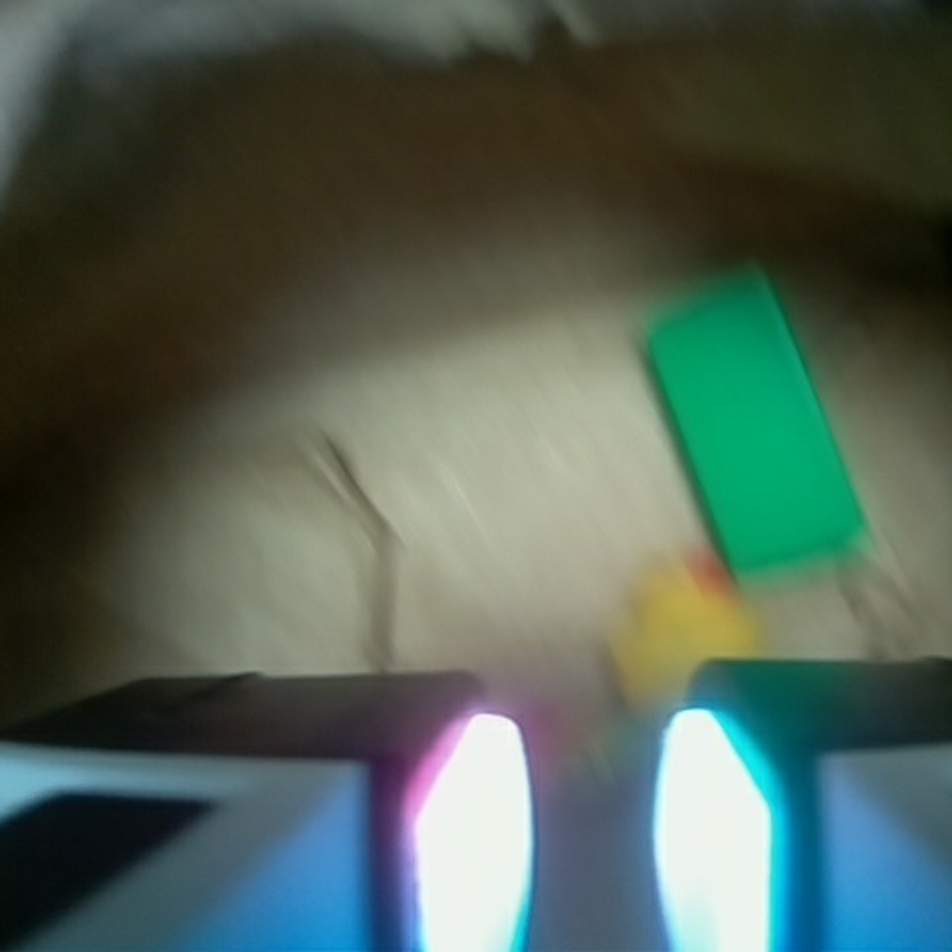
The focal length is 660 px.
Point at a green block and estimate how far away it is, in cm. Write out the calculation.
Position in the image: (742, 401)
Opposite edges: (684, 455), (817, 403)
Apparent size = sqrt((817 - 684)**2 + (455 - 403)**2) = 143 px
Real size ~ 2.9 cm
Depth = focal length * real size / apparent size = 660 * 2.9 / 143 = 13.4 cm
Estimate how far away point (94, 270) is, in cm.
9.8
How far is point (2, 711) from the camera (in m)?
0.135
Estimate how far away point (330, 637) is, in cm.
14.1
